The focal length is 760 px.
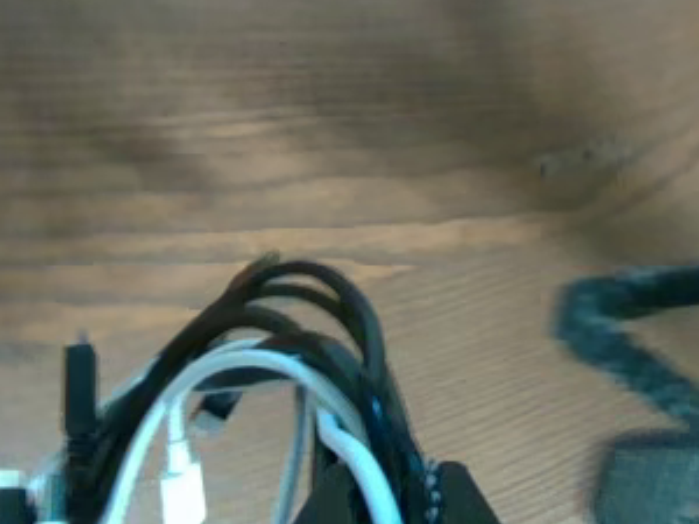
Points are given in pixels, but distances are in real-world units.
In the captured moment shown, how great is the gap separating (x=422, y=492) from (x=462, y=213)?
325mm

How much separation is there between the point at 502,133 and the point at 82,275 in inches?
9.37

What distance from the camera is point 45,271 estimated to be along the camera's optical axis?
308 millimetres

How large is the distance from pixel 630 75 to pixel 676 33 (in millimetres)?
67

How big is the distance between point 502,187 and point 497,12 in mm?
109

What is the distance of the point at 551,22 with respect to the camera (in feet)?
1.51

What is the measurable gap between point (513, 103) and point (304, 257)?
0.17 meters

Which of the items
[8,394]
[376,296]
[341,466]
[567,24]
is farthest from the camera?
[567,24]

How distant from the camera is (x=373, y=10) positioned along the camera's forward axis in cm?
40.1

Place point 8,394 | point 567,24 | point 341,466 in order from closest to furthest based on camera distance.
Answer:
point 341,466 → point 8,394 → point 567,24

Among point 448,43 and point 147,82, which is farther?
point 448,43

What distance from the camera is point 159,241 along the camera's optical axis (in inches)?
12.99

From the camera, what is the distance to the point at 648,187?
1.556ft

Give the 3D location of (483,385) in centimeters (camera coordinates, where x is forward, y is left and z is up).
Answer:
(39.1, -7.0, -6.4)

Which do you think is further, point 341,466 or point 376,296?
point 376,296

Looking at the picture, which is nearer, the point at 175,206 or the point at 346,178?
the point at 175,206

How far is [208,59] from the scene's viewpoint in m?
0.35

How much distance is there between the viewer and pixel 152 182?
33.3 centimetres

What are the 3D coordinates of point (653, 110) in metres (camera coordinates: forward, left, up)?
(0.489, -0.203, 0.101)

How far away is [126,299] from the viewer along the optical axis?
12.58 inches

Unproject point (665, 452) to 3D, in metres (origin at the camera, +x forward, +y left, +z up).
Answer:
(0.114, -0.049, -0.029)

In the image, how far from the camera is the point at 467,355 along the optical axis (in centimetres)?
39.0

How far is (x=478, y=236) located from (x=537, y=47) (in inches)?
5.19
